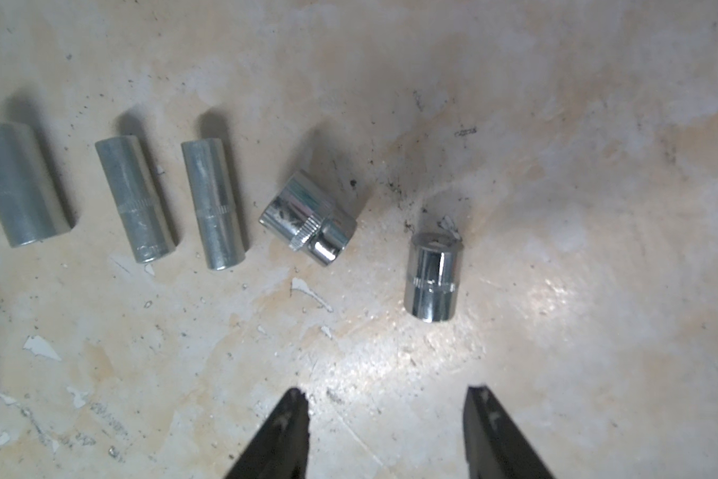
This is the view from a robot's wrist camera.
In the wrist camera view, aligning the jaws with the knurled chrome socket at pixel (x=305, y=217) takes a move of 0.025 metres to the left and 0.029 metres up.
Measured along the approach axis, the fingertips are short of the knurled chrome socket at pixel (x=305, y=217) by 0.047 metres.
